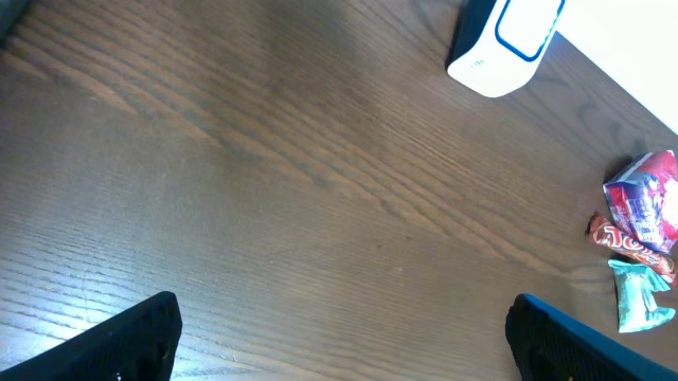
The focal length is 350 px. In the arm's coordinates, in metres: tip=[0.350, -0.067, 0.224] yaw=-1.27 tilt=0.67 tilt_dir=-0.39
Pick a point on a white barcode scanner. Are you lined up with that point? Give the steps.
White barcode scanner: at (506, 26)
Where the gripper would land if lowered vertically: (221, 239)
Gap right in the image ≈ 0.265 m
Gap up in the image ≈ 0.216 m
Image right, in the arm's axes = (cos(yaw), sin(yaw)) = (cos(-1.27), sin(-1.27)) = (0.296, -0.955)
Image up, in the arm's axes = (-sin(yaw), cos(yaw)) = (0.955, 0.296)
Move = gap right × image right + gap up × image up = 0.265 × (0.296, -0.955) + 0.216 × (0.955, 0.296) = (0.285, -0.189) m
Target = tip + move = (0.350, -0.067) + (0.285, -0.189) = (0.635, -0.256) m
Length of the move = √(0.285² + (-0.189)²) = 0.342 m
Lined up (within 0.02 m)? 0.342 ≥ 0.02, so no
